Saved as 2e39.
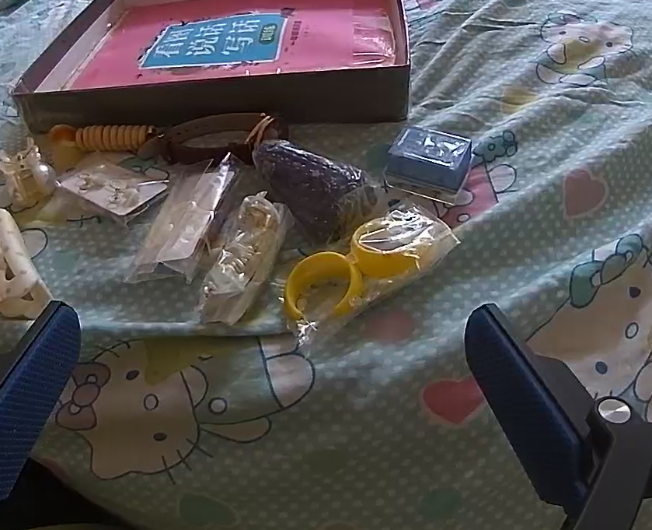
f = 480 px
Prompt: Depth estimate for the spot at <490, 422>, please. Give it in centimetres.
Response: About 18.6 centimeters from the camera.

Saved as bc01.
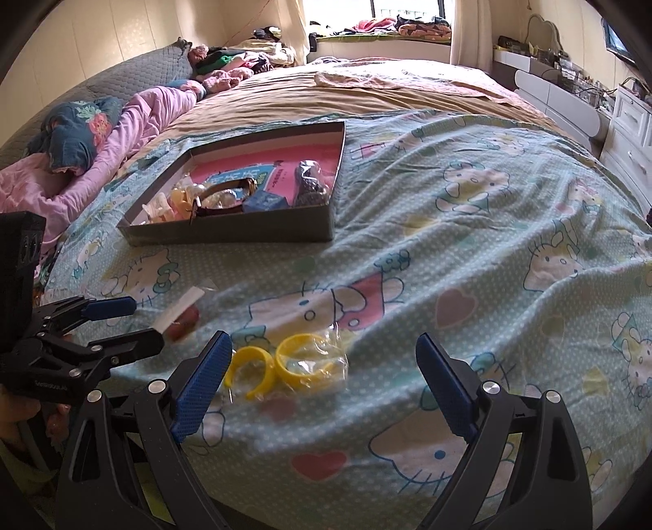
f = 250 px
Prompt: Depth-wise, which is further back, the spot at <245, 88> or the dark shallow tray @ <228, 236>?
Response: The spot at <245, 88> is more distant.

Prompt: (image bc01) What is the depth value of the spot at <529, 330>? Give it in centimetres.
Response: Somewhere near 12.5 centimeters.

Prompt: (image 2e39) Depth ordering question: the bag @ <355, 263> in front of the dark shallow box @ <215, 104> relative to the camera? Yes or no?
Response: yes

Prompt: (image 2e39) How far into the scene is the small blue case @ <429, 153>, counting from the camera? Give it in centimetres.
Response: 24.7 centimeters, roughly.

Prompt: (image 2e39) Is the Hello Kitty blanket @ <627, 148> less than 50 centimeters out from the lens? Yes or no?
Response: yes

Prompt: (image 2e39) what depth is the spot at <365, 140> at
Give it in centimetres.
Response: Roughly 29.1 centimeters.

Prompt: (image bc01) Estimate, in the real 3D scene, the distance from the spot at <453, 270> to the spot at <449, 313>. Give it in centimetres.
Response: My estimate is 4.5 centimeters.

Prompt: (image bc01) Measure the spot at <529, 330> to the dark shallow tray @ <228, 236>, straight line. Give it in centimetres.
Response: Somewhere around 27.6 centimeters.

